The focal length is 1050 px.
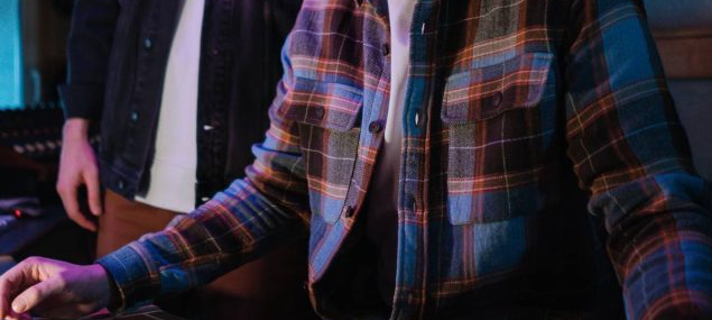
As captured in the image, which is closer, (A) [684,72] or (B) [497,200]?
(B) [497,200]

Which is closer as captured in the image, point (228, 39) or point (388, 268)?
point (388, 268)

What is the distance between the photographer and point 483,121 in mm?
1452

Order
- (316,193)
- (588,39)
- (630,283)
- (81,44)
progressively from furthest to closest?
1. (81,44)
2. (316,193)
3. (588,39)
4. (630,283)

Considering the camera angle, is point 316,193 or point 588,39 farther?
point 316,193

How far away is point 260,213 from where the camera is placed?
1.66m

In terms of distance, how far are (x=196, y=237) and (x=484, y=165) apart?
0.45 metres

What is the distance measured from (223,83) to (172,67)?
0.48 ft

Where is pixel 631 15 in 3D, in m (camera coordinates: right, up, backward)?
(0.34, 0.18, -1.34)

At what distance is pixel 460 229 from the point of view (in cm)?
146

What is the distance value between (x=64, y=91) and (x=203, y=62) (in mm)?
473

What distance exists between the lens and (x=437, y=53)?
1.49 metres

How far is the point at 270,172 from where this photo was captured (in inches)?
66.3

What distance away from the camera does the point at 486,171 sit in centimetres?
145

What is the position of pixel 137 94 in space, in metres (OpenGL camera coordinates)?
(-0.50, 0.15, -2.36)

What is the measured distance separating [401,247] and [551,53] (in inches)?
12.9

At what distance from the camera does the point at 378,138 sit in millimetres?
1522

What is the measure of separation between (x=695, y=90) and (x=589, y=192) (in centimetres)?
78

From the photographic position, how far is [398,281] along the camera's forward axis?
57.2 inches

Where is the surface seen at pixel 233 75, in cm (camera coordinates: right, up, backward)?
(-27, 18, -228)

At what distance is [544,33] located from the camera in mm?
1410

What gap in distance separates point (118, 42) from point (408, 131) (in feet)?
3.80

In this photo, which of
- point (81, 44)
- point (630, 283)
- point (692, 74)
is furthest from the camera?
point (81, 44)
